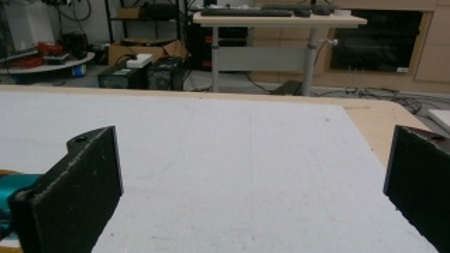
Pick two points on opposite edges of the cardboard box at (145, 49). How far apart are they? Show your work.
True size: about 65.1 cm
Endpoints: (109, 53), (184, 46)
Apparent size = sqrt((184 - 109)^2 + (53 - 46)^2) = 75 px
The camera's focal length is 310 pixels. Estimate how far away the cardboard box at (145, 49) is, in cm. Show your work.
Distance = focal length * true size / apparent size = 310 * 65.1 / 75 = 269.1 cm
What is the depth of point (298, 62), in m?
1.898
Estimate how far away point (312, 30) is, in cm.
170.6
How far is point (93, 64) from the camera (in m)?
3.099
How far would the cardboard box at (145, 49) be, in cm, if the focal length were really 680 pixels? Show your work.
Distance = focal length * true size / apparent size = 680 * 65.1 / 75 = 590.2 cm
